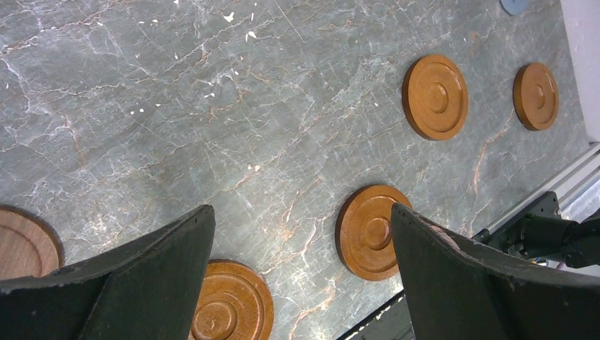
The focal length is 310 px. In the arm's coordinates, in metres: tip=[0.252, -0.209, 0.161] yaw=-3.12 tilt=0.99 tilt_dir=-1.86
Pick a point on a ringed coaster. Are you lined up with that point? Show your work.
Ringed coaster: at (363, 233)
Going straight down, the gripper lands at: (234, 196)
Offset right in the image: about 0.144 m
Offset up in the image: about -0.044 m
Image right, in the arm's axes = (cos(yaw), sin(yaw)) = (cos(-3.12), sin(-3.12)) = (-1.000, -0.022)
Image up, in the arm's axes = (-sin(yaw), cos(yaw)) = (0.022, -1.000)
Move = offset right * image right + offset up * image up = 0.144 * (-1.000, -0.022) + (-0.044) * (0.022, -1.000) = (-0.145, 0.041) m
New position = tip + move = (0.252, -0.209) + (-0.145, 0.041) = (0.107, -0.168) m
Length of the move = sqrt((-0.145)^2 + 0.041^2) = 0.151 m
Lined up (within 0.02 m)? 0.151 >= 0.02, so no
